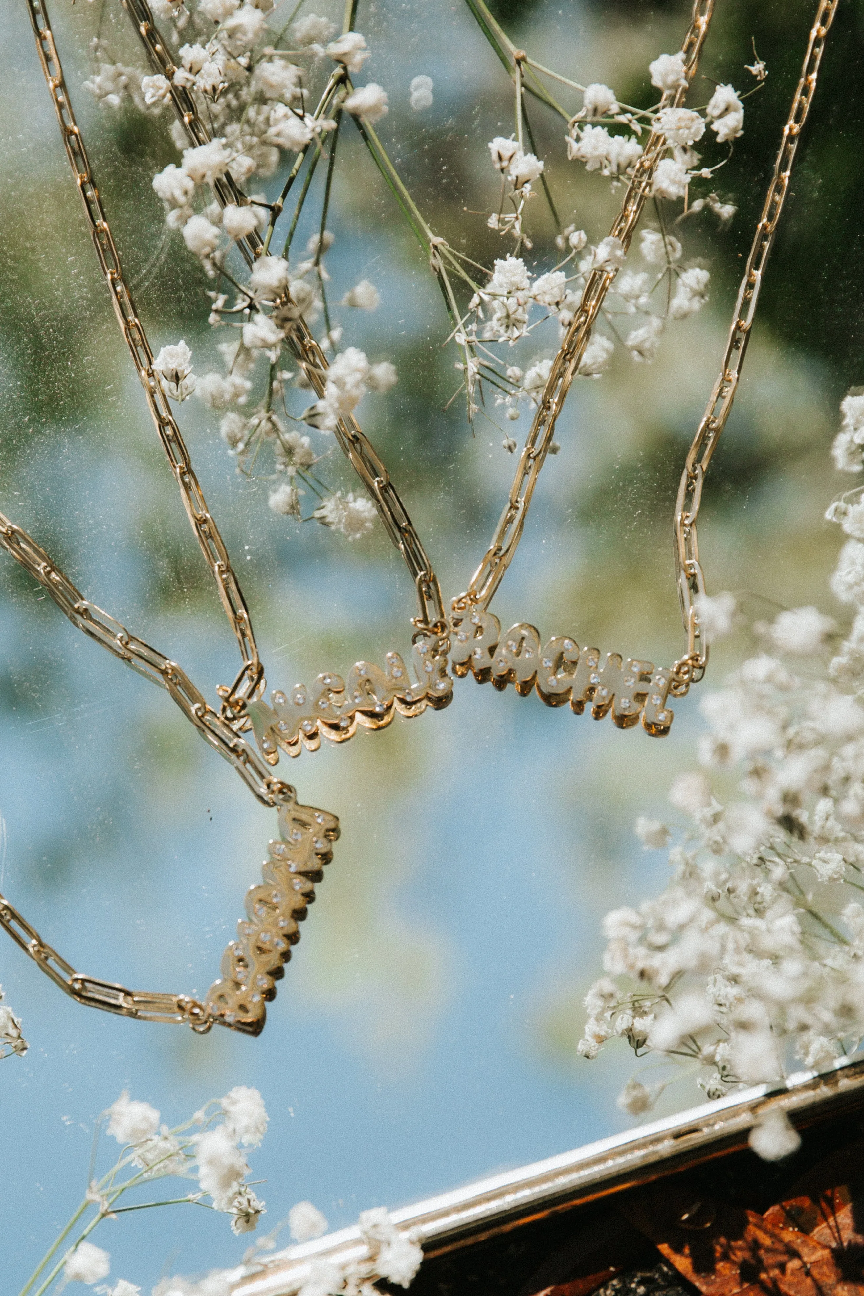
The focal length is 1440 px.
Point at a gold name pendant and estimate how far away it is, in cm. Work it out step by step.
Position in the image: (561, 672)
Edges: (452, 635), (673, 713)
Size in the image = sqrt((673 - 452)^2 + (713 - 635)^2) = 234 px
Real size: about 3.7 cm
Distance = focal length * real size / size in the image = 1440 * 3.7 / 234 = 22.8 cm
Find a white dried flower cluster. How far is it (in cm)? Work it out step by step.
Position in the image: (211, 234)
Edges: (231, 0), (297, 517)
Size in the image = sqrt((297 - 231)^2 + (517 - 0)^2) = 521 px
Real size: about 8.1 cm
Distance = focal length * real size / size in the image = 1440 * 8.1 / 521 = 22.4 cm
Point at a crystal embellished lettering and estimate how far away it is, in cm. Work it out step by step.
Position in the image: (272, 919)
Edges: (228, 1025), (316, 810)
Size in the image = sqrt((316 - 228)^2 + (1025 - 810)^2) = 232 px
Real size: about 3.6 cm
Distance = focal length * real size / size in the image = 1440 * 3.6 / 232 = 22.3 cm
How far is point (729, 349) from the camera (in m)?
0.239
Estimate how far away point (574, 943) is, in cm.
22.8
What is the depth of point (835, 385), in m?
0.240
